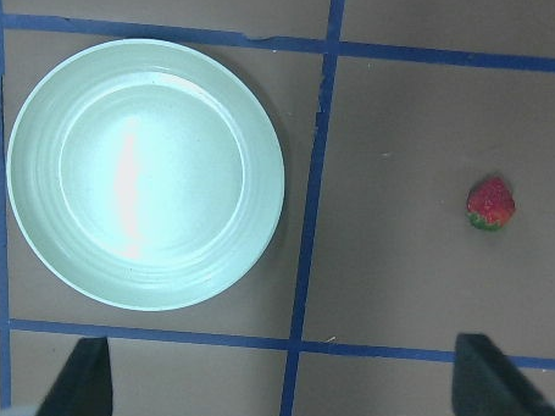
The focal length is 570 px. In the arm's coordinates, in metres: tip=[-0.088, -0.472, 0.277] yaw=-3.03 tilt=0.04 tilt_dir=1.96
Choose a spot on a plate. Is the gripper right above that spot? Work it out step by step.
Plate: pixel (145, 172)
Where the gripper would land: (259, 172)
Gap right in the picture ≈ -0.084 m
Gap up in the picture ≈ 0.000 m
Picture right, in the arm's axes = (cos(yaw), sin(yaw)) = (cos(-3.03), sin(-3.03)) = (-0.994, -0.111)
Picture up, in the arm's axes = (-sin(yaw), cos(yaw)) = (0.111, -0.994)
Move = gap right · picture right + gap up · picture up = -0.084 · (-0.994, -0.111) + 0.000 · (0.111, -0.994) = (0.083, 0.009) m
New position = tip + move = (-0.088, -0.472) + (0.083, 0.009) = (-0.005, -0.463) m
Length of the move = √(0.083² + 0.009²) = 0.083 m
Lined up (within 0.02 m)? 0.083 ≥ 0.02, so no
